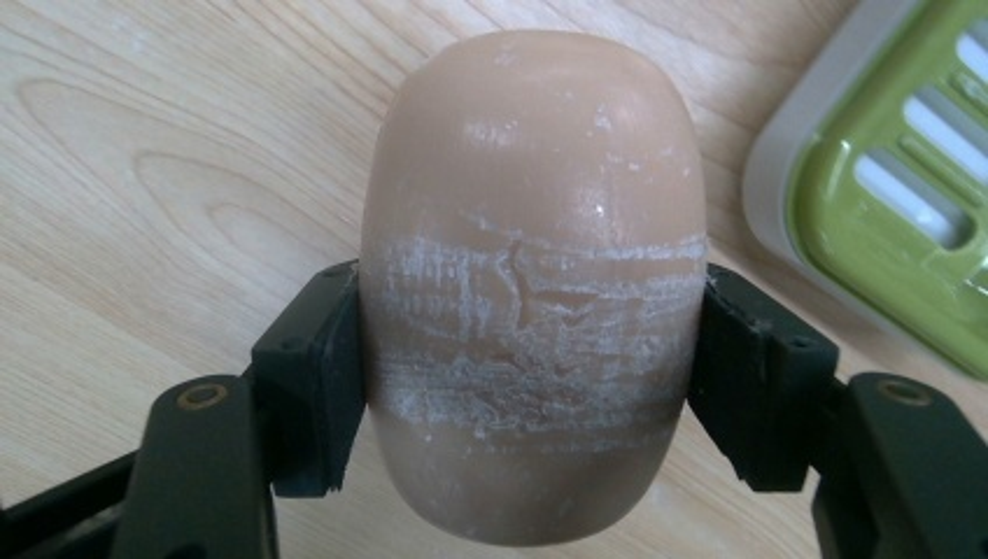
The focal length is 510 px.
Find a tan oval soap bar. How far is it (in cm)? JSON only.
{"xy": [532, 250], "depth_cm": 6.7}
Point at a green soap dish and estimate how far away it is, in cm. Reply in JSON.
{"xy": [870, 122], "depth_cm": 11.4}
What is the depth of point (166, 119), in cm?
12.9
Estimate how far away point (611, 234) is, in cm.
6.8
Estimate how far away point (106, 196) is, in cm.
13.5
